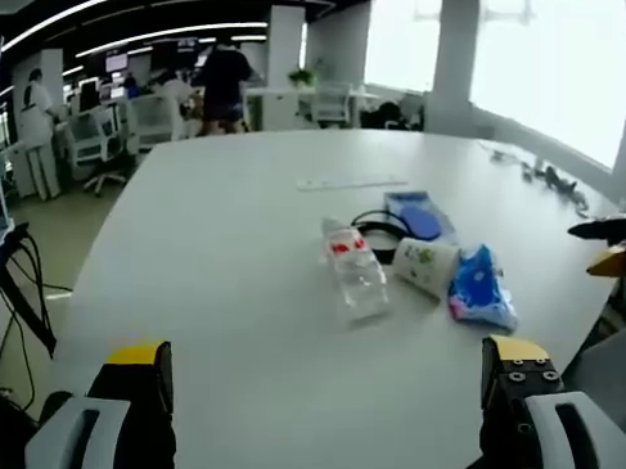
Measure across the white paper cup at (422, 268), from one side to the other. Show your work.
Physical size ≈ 6.6 cm
Opposite edges: (416, 288), (431, 241)
Size in the image = √((431 − 416)² + (288 − 241)²) = 49 px
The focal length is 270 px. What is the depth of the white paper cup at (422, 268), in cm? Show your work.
Distance = focal length × physical size / size in the image = 270 × 6.6 / 49 = 36.4 cm
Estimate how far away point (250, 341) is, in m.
0.275
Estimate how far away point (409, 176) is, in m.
0.728
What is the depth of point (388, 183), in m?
0.676
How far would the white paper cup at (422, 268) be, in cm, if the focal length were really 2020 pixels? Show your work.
Distance = focal length × physical size / size in the image = 2020 × 6.6 / 49 = 272.1 cm
